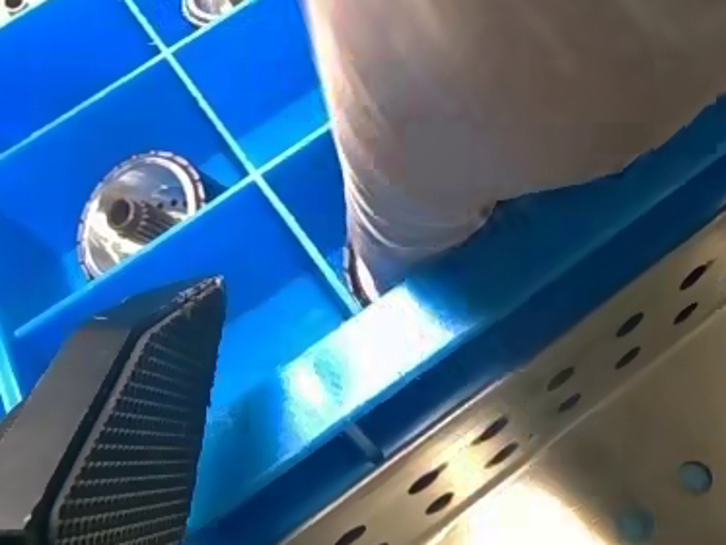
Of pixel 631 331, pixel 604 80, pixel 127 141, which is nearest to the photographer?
pixel 604 80

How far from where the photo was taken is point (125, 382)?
0.235ft

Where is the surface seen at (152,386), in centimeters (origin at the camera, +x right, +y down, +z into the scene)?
(-2.1, 1.1, 7.7)

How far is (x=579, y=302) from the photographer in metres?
0.12

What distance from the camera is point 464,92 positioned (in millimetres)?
74

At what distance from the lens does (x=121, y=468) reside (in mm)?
70

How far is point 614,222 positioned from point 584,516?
0.223 ft

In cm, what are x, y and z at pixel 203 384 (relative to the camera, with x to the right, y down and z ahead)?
(-1.9, 1.3, 9.5)

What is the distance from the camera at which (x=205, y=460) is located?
4.30 inches

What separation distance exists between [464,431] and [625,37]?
80 millimetres

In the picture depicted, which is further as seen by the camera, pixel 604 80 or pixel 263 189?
pixel 263 189

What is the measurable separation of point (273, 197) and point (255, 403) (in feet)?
0.19

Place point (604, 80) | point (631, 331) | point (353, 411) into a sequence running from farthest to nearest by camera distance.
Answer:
1. point (631, 331)
2. point (353, 411)
3. point (604, 80)

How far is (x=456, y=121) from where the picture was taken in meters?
0.08

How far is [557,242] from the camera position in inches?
4.46

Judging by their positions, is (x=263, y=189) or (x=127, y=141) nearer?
(x=263, y=189)

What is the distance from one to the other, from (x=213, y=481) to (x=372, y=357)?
0.03 meters

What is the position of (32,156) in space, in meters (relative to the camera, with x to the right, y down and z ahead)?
(-0.079, -0.028, 0.186)

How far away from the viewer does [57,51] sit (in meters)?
0.22

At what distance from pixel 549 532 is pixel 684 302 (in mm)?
52

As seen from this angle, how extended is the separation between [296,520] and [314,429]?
2.0cm

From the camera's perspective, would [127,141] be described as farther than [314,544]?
Yes

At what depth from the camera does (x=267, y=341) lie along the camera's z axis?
0.18 m
